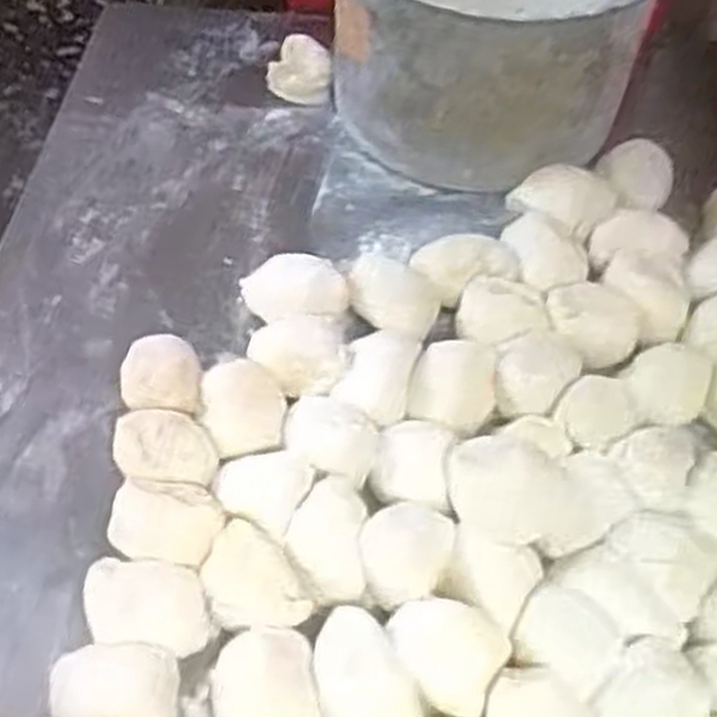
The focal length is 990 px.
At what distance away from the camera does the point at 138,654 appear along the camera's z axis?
44.0 cm

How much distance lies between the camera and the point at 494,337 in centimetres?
55.7

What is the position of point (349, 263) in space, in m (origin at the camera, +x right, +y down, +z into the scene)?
(-0.006, -0.058, 0.601)

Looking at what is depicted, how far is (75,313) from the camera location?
1.927 feet

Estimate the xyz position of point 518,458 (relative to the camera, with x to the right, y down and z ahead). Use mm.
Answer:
(76, 47, 483)

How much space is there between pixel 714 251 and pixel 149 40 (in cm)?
45.0

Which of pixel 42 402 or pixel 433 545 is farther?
pixel 42 402

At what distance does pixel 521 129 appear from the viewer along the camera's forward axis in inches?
23.62

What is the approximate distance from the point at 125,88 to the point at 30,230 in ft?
0.505

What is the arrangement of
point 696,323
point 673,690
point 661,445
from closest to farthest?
point 673,690 → point 661,445 → point 696,323

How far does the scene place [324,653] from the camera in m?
0.450

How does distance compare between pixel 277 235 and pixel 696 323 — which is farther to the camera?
pixel 277 235

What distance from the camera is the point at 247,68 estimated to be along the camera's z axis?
724 millimetres

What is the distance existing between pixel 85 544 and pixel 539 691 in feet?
0.752

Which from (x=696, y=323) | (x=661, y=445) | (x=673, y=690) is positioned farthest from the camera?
(x=696, y=323)

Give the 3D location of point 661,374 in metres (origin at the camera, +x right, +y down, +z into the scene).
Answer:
(0.161, 0.008, 0.542)

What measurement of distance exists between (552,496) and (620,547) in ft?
0.122

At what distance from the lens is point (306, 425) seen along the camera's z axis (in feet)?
1.706

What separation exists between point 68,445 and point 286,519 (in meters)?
0.139

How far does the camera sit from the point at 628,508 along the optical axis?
1.592ft

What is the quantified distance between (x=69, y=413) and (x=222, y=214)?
17.2 centimetres

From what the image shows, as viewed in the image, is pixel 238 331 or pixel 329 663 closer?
pixel 329 663

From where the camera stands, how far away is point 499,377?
1.742ft
